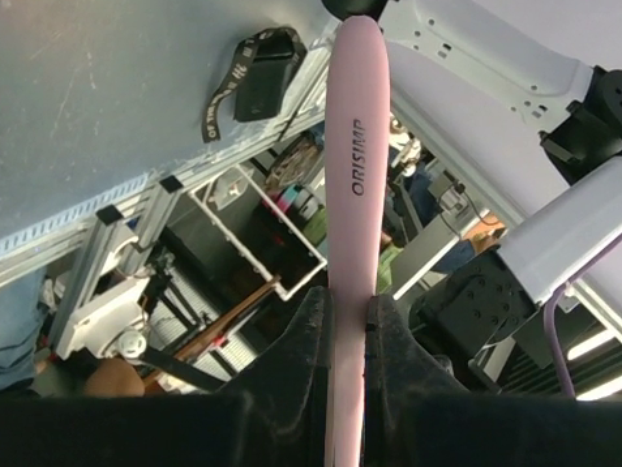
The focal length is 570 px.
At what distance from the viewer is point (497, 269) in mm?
392

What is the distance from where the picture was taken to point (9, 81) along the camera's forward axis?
1.539ft

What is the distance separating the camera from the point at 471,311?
37.7 centimetres

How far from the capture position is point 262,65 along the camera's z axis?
73.3 centimetres

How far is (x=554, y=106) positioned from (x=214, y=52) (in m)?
0.40

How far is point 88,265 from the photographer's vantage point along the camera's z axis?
34.97 inches

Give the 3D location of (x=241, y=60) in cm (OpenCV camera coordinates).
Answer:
(-8.5, -21.6, 70.7)

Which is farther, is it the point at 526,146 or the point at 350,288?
the point at 526,146

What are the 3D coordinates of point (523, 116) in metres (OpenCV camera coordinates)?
(0.201, -0.110, 0.515)

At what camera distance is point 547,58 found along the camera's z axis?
0.49 meters

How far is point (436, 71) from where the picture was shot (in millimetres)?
853

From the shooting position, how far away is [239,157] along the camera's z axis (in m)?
1.06

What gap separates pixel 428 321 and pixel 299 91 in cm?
70.9

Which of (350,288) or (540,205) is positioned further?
(540,205)

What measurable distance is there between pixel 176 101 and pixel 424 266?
71.3 cm

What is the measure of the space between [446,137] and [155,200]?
0.47 m

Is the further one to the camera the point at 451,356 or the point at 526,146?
the point at 526,146

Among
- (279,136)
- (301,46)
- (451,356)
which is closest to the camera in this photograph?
(451,356)

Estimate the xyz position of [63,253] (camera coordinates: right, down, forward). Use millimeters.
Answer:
(-343, 28, 811)

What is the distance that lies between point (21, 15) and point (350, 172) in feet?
1.34

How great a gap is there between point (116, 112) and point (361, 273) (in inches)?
22.37

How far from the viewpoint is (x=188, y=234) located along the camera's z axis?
3.83 metres

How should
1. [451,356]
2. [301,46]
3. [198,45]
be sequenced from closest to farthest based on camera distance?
[451,356] → [198,45] → [301,46]
